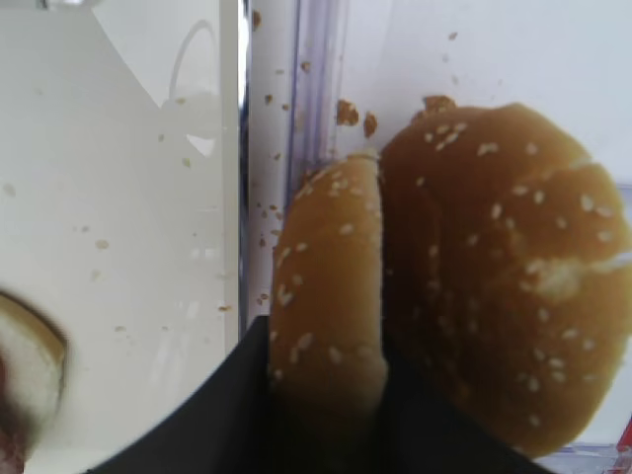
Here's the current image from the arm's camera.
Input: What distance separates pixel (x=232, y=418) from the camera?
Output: approximately 76 millimetres
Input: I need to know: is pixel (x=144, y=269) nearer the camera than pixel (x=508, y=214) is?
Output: no
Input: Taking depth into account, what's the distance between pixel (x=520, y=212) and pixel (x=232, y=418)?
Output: approximately 64 millimetres
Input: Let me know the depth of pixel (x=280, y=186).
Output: approximately 170 millimetres
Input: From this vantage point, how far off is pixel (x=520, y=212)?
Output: approximately 94 millimetres
